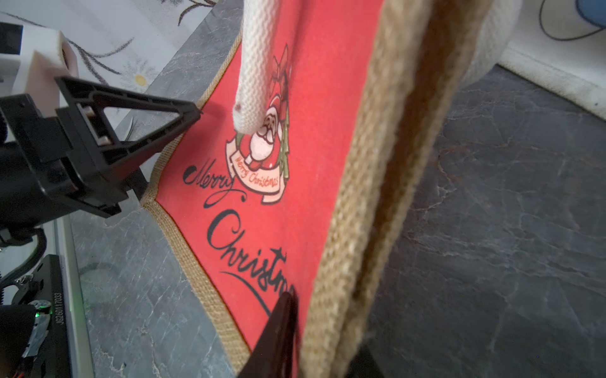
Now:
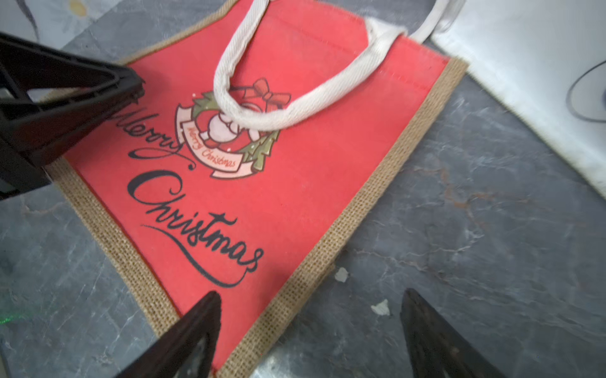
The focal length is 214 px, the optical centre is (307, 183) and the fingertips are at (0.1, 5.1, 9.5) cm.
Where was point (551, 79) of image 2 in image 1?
[517, 11]
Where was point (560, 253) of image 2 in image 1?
[552, 194]
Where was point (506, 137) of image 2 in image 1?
[480, 84]
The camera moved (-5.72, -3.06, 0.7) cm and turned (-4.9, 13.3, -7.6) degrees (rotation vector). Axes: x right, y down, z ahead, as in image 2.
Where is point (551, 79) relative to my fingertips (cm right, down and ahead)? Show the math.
In image 1: (517, 11)
Lens distortion: small
With the camera's turn undone = (517, 11) rotated by (4.9, -13.3, 7.6) degrees = (463, 38)
Parallax in x = 463 - 551 = -88 px
Pixels from centre = 463 - 307 = 156 px
Depth = (focal length * move right - pixels from centre * move ahead) / parallax = (214 * (-5.72) - 156 * 0.7) / (-88) = (-1224.08 - 109.2) / (-88) = -1333.28 / (-88) = 15.2 cm
Right of the camera ~ 17.4 cm
Down from the camera ~ -6.9 cm
From the fingertips = (right, down, depth) - fingertips = (17.4, -6.9, 15.2) - (0.1, 5.1, 9.5) = (17.3, -12.0, 5.7) cm
Would the fingertips close on that exact spot? no
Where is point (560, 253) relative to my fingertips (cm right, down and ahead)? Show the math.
In image 1: (552, 194)
Lens distortion: small
With the camera's turn undone = (552, 194) rotated by (4.9, -13.3, 7.6) degrees = (458, 198)
Parallax in x = 458 - 560 = -102 px
Pixels from centre = 458 - 307 = 151 px
Depth = (focal length * move right - pixels from centre * move ahead) / parallax = (214 * (-5.72) - 151 * 0.7) / (-102) = (-1224.08 - 105.7) / (-102) = -1329.78 / (-102) = 13.0 cm
Right of the camera ~ 15.4 cm
Down from the camera ~ 4.0 cm
From the fingertips = (right, down, depth) - fingertips = (15.4, 4.0, 13.0) - (0.1, 5.1, 9.5) = (15.3, -1.1, 3.5) cm
Would the fingertips close on that exact spot? no
